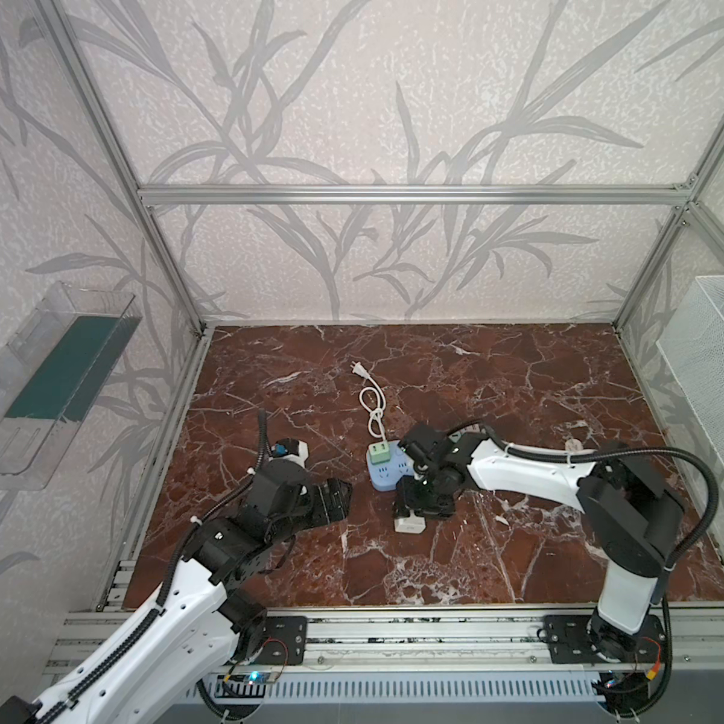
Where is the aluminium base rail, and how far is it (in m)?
(336, 642), 0.767 m
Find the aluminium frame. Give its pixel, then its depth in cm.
(505, 640), 76.8 cm
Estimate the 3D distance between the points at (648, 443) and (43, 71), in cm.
136.4
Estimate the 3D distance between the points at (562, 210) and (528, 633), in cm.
88.1
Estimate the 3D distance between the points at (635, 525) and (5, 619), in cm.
88.4
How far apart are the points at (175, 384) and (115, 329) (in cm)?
48.2
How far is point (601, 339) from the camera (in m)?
1.22
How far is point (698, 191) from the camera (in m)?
0.95
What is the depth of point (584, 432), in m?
1.02
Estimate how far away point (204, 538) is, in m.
0.55
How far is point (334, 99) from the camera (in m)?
0.84
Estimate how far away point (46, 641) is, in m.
0.73
